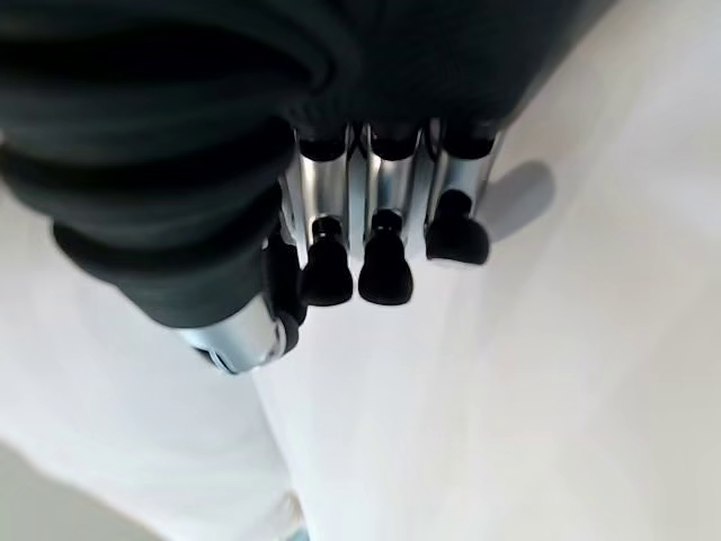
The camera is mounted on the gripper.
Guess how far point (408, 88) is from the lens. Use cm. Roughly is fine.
approximately 8 cm
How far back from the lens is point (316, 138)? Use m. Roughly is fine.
approximately 0.10 m
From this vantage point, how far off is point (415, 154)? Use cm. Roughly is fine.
approximately 10 cm
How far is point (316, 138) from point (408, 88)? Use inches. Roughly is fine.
approximately 1 in
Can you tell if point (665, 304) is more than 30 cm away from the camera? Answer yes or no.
no
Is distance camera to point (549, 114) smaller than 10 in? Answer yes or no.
yes
